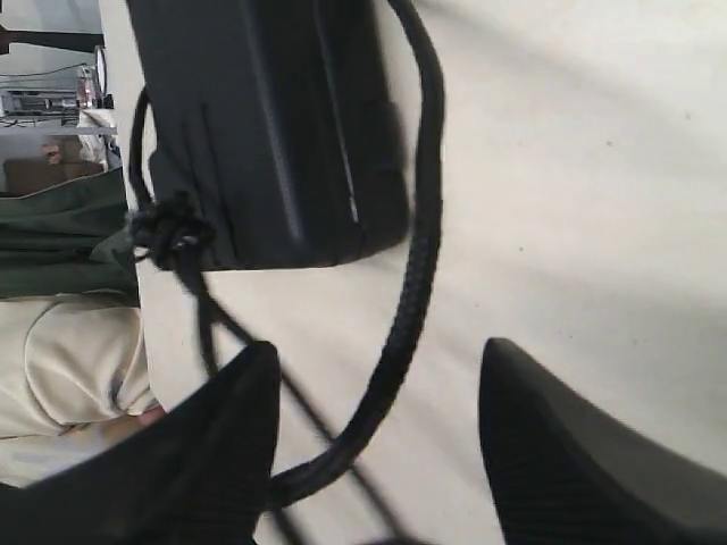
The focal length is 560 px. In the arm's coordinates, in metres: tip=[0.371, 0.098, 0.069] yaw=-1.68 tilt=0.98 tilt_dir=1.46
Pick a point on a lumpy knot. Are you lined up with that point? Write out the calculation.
Lumpy knot: pixel (169, 232)
Where the gripper would land if lowered vertically: (619, 309)
Error right in the image ≈ -0.218 m
Error up in the image ≈ -0.027 m, after correcting for the viewing angle (in raw pixels, the point is above the landing spot)
Image right, in the arm's axes = (cos(yaw), sin(yaw)) = (cos(-1.68), sin(-1.68)) = (-0.109, -0.994)
Image up, in the arm's axes = (-sin(yaw), cos(yaw)) = (0.994, -0.109)
Move = error right * image right + error up * image up = -0.218 * (-0.109, -0.994) + (-0.027) * (0.994, -0.109) = (-0.003, 0.220) m
Target = tip + move = (0.371, 0.098) + (-0.003, 0.220) = (0.368, 0.318) m
Length of the move = sqrt((-0.003)^2 + 0.220^2) = 0.220 m
Lined up (within 0.02 m)? 0.220 >= 0.02, so no
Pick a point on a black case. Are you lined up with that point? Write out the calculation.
Black case: pixel (261, 126)
Where the gripper would land if lowered vertically: (619, 309)
Error right in the image ≈ -0.125 m
Error up in the image ≈ 0.042 m
Image right, in the arm's axes = (cos(yaw), sin(yaw)) = (cos(-1.68), sin(-1.68)) = (-0.109, -0.994)
Image up, in the arm's axes = (-sin(yaw), cos(yaw)) = (0.994, -0.109)
Move = error right * image right + error up * image up = -0.125 * (-0.109, -0.994) + 0.042 * (0.994, -0.109) = (0.055, 0.120) m
Target = tip + move = (0.371, 0.098) + (0.055, 0.120) = (0.426, 0.218) m
Length of the move = sqrt(0.055^2 + 0.120^2) = 0.132 m
Lined up (within 0.02 m)? 0.132 >= 0.02, so no
